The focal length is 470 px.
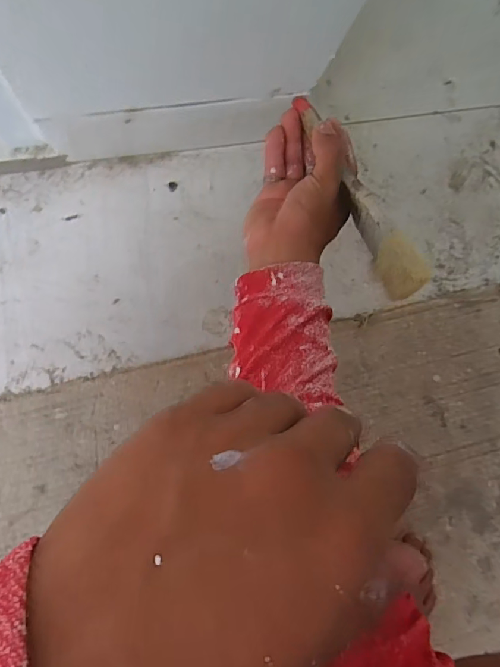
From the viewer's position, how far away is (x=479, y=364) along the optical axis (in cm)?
54.8

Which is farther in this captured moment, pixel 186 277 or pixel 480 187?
pixel 480 187

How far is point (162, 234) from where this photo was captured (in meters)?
0.487

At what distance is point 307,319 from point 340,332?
0.632 ft

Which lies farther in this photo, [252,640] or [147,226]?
[147,226]

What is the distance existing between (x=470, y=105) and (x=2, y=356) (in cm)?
58.8

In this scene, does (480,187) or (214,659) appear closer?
(214,659)

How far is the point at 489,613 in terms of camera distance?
1.804ft

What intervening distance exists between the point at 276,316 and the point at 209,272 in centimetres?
17.7

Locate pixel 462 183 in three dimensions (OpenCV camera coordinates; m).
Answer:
(0.248, -0.175, 0.548)

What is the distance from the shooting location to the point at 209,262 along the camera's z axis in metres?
0.499

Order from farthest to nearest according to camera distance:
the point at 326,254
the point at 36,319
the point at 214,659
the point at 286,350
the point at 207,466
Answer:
1. the point at 326,254
2. the point at 36,319
3. the point at 286,350
4. the point at 207,466
5. the point at 214,659

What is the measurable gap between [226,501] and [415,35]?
1.987 feet

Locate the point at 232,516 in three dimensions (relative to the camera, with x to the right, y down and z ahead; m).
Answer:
(-0.005, 0.047, 0.121)

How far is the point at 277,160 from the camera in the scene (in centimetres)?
41.5

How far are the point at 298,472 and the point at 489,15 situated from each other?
0.648m

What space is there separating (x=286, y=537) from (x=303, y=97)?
1.268 ft

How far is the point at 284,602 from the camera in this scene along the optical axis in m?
0.112

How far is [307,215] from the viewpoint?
0.362 m

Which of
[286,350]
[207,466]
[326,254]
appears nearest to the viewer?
[207,466]

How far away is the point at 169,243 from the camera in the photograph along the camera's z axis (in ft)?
1.605

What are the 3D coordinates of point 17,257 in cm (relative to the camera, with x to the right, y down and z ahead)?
(-23.5, -7.6, 46.6)

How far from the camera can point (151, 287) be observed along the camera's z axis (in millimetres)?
486
